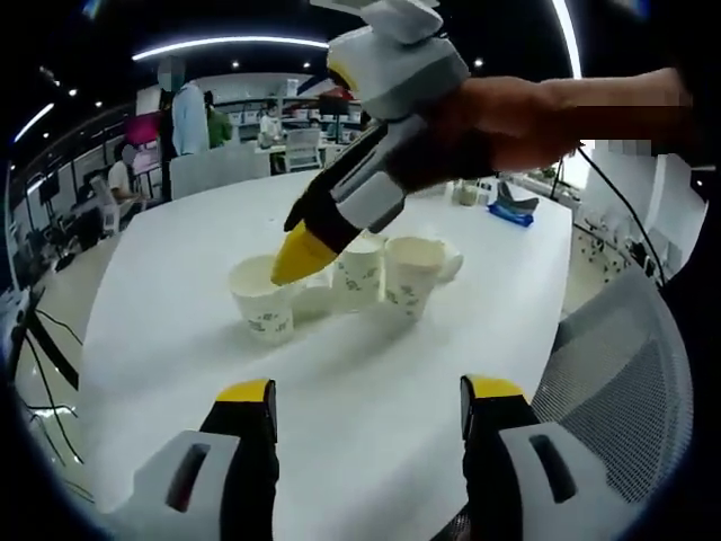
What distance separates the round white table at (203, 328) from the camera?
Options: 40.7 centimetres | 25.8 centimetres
25.8 centimetres
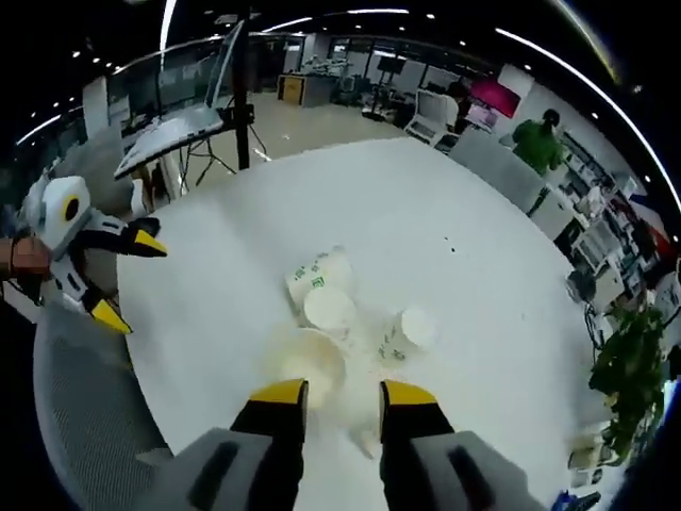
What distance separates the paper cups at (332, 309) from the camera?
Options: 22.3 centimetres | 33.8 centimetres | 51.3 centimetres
22.3 centimetres
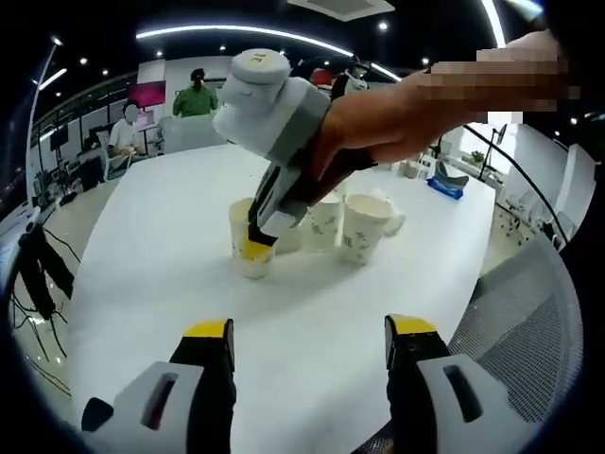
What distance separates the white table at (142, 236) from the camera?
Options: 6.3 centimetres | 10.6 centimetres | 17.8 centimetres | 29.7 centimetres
29.7 centimetres
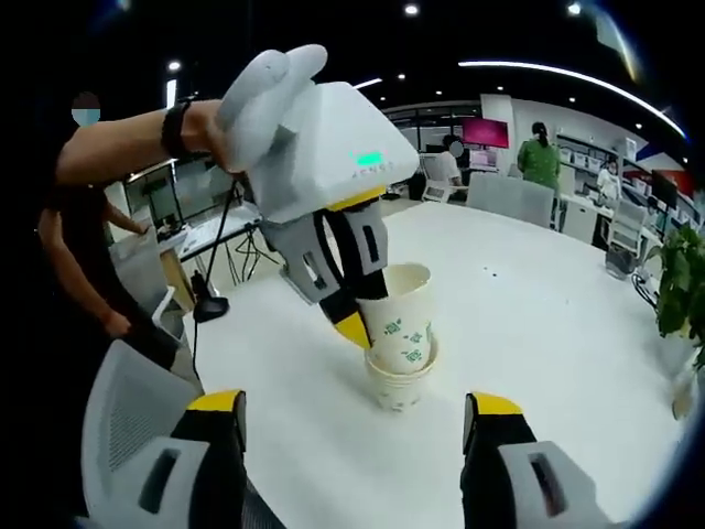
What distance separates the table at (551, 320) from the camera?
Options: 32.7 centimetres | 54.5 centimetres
32.7 centimetres
